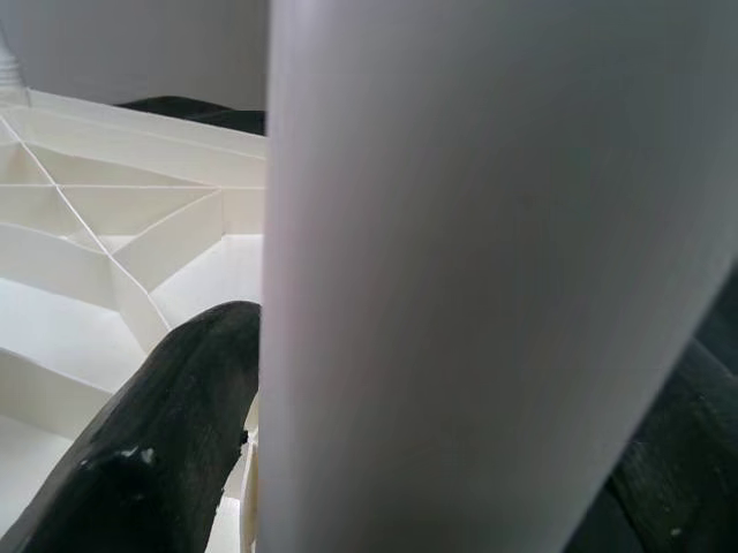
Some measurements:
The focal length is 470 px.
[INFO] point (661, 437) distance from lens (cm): 6.3
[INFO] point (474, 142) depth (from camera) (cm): 4.7
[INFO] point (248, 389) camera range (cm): 7.8
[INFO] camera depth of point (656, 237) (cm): 5.4
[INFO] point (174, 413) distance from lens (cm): 6.1
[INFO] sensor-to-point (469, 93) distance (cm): 4.6
